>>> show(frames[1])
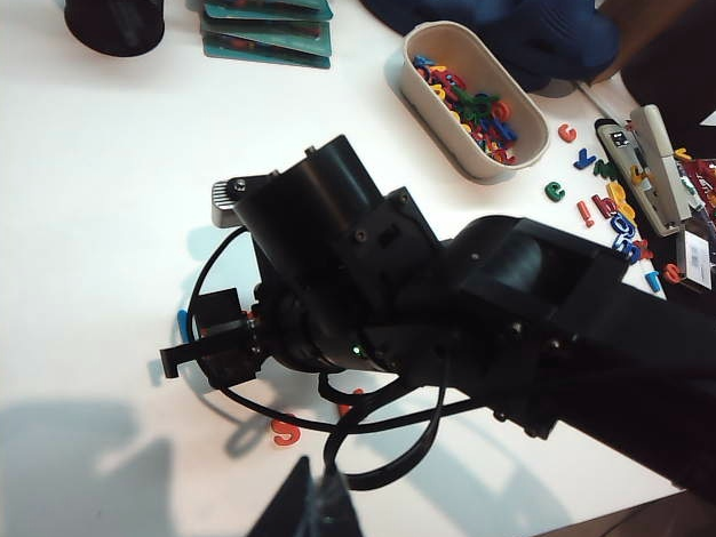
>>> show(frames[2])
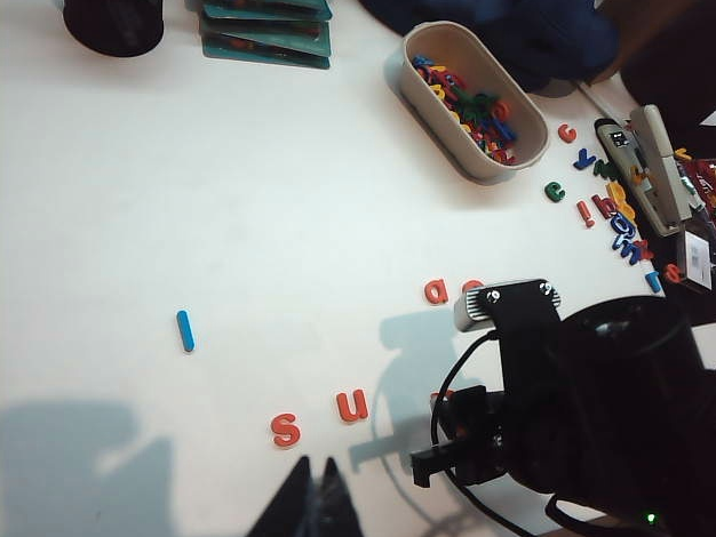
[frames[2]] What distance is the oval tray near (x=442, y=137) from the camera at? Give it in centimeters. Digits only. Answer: 56.2
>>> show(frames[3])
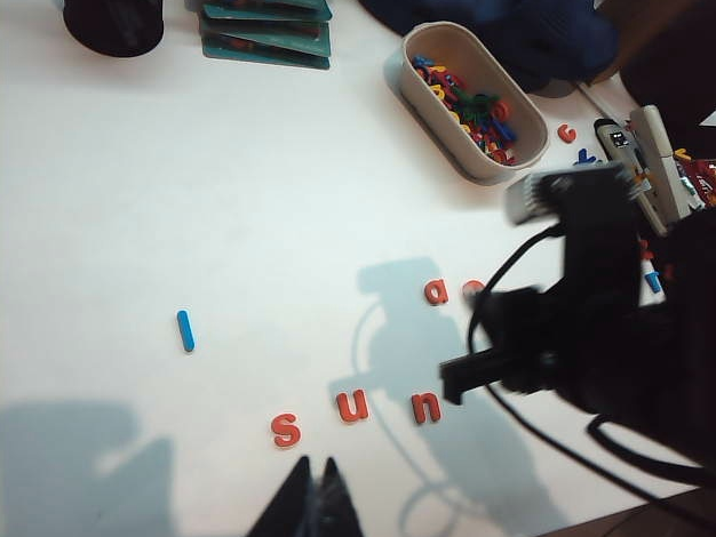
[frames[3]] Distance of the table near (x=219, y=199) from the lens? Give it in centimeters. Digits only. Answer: 45.5
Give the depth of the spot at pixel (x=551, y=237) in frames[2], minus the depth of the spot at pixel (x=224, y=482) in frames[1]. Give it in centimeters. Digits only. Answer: 20.4
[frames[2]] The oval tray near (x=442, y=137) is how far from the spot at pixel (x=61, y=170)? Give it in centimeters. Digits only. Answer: 36.3
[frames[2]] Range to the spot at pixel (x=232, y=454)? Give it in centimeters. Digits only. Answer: 38.0
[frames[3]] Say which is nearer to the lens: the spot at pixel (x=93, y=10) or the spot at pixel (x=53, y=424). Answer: spot at pixel (x=53, y=424)
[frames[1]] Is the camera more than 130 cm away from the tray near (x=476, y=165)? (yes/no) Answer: no
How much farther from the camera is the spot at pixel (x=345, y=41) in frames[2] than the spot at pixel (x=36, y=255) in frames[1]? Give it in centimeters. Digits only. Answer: 19.4
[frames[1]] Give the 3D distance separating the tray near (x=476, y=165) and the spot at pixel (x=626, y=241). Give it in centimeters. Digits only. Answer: 21.7
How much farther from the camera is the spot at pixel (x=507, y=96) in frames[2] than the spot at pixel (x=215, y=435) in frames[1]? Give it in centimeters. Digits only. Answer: 20.6
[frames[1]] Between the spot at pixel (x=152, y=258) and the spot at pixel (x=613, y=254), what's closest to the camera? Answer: spot at pixel (x=613, y=254)
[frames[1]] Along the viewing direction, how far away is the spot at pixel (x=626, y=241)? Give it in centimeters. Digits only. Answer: 60.9
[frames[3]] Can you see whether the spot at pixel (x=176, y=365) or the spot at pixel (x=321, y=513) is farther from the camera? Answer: spot at pixel (x=176, y=365)
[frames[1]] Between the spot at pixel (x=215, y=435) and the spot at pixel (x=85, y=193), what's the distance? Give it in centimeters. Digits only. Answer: 21.7
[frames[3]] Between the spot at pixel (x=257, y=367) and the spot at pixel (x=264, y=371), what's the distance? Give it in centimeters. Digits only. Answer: 0.6
